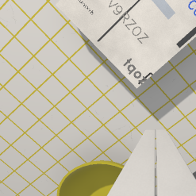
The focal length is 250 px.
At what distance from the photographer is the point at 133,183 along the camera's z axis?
4.39 inches

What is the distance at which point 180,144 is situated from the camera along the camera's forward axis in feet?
1.037

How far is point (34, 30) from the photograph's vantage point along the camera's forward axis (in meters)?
0.309

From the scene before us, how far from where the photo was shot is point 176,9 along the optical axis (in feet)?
0.762

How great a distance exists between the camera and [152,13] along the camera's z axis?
24.0 centimetres

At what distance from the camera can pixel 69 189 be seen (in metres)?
0.356
